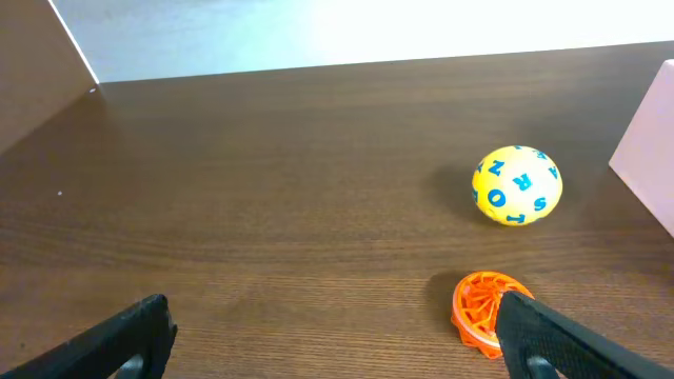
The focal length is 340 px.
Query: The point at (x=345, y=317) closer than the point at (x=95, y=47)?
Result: yes
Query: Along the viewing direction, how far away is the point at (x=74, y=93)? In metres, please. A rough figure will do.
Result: 0.61 meters
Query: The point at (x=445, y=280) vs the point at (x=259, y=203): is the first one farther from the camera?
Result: no
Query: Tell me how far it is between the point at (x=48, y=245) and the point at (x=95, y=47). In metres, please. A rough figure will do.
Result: 0.45 meters
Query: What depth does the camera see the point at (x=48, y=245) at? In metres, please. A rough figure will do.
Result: 0.34 meters
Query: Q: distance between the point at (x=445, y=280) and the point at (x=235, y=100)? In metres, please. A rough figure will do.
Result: 0.42 meters
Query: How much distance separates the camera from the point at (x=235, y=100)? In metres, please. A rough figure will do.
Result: 0.53 meters
